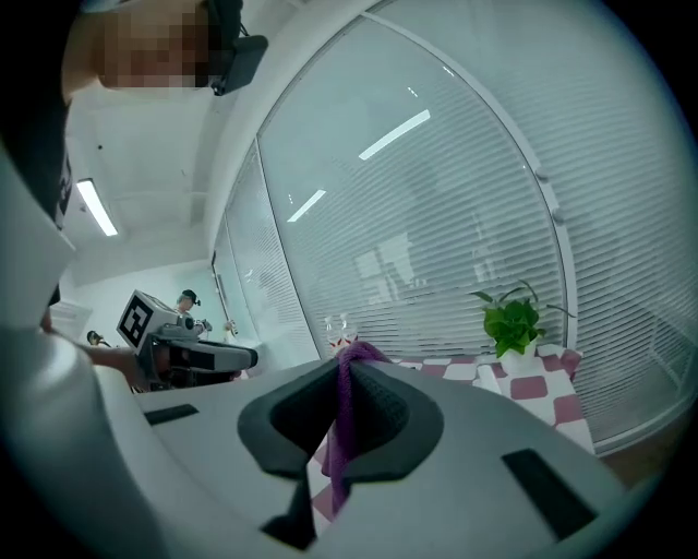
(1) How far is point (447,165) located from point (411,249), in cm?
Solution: 27.6 centimetres
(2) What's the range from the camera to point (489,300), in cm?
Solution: 33.2 centimetres
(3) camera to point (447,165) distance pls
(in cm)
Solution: 37.8 centimetres
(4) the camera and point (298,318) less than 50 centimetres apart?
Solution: nope
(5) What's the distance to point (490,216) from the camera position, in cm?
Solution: 34.3 centimetres
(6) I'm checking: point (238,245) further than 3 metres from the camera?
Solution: nope
